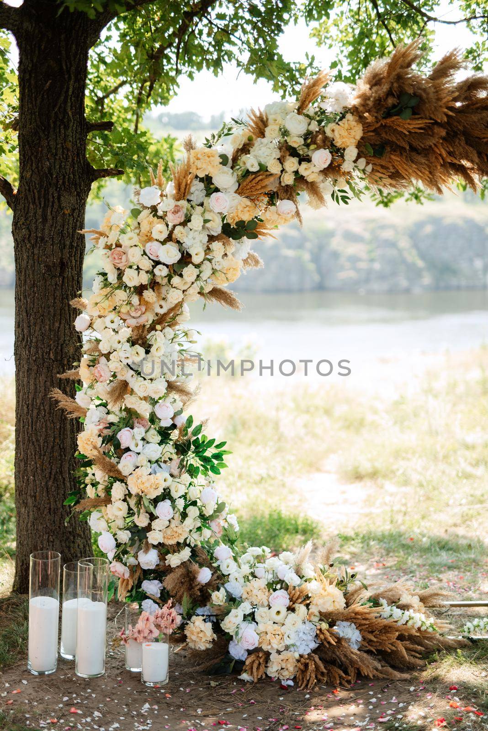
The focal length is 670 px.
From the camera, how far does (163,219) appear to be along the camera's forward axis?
3.11m

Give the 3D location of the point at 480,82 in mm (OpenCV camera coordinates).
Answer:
(1000, -1197, 2830)

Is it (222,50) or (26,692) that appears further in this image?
(222,50)

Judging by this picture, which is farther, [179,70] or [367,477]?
[367,477]

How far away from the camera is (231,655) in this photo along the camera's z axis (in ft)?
10.5

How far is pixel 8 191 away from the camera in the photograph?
3.71 metres

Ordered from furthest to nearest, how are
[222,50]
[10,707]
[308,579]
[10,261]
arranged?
[10,261], [222,50], [308,579], [10,707]

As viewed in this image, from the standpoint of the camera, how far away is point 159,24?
468cm

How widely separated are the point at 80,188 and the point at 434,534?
12.4 ft

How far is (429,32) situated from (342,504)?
4017 millimetres

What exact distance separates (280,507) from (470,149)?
3871mm

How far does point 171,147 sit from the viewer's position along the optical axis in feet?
17.5

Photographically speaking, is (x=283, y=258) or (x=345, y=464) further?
(x=283, y=258)

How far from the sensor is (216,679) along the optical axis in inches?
123

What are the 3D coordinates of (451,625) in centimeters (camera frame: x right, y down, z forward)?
(113, 142, 364)

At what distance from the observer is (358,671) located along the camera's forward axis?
3.14 m

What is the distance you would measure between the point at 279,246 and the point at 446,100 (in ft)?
123

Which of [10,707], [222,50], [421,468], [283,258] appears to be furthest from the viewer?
[283,258]

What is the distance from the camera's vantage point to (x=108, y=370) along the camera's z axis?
3.14 metres

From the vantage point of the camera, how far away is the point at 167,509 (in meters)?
3.04

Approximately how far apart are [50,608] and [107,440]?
2.58 ft

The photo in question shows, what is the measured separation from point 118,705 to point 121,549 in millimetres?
661

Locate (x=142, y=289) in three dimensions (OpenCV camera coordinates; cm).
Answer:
(-48, -36, 315)
